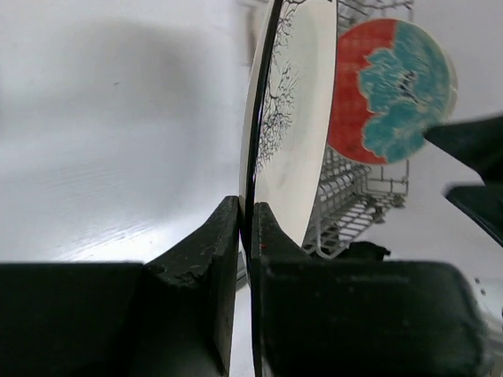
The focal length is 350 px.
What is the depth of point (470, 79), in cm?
75.1
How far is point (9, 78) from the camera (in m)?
0.286
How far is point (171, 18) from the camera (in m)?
0.413
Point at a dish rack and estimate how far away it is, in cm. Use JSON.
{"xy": [355, 195], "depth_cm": 80.7}
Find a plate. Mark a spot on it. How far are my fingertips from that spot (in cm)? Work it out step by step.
Where the fingertips would meet: at (246, 206), depth ≈ 14.9 cm
Plate: at (394, 84), depth ≈ 51.5 cm
Forward = object depth − fingertip depth = 51.5 − 14.9 = 36.6 cm
Right of the fingertips ≈ 20.4 cm
Down from the fingertips ≈ -13.9 cm
Total distance = √(forward² + right² + down²) = √(36.6² + 20.4² + (-13.9)²) = 44.1 cm
